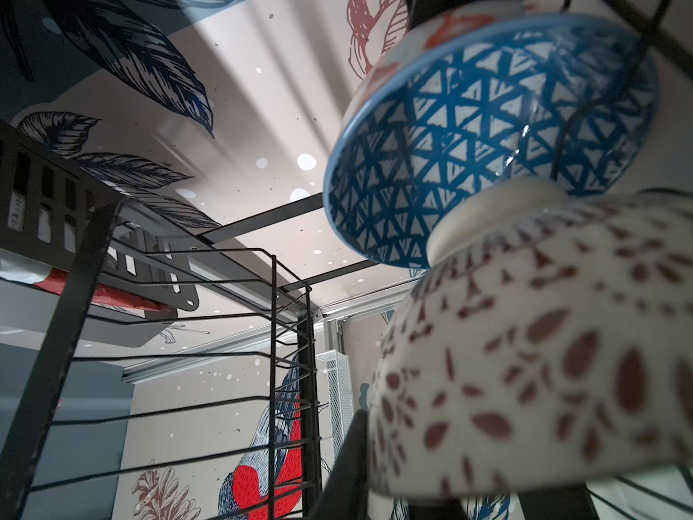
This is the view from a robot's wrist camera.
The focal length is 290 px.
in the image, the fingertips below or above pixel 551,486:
Above
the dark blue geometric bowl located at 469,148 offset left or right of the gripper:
Right by 2 inches
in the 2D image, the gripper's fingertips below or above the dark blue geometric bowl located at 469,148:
Below
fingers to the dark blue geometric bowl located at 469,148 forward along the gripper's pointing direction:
4 inches
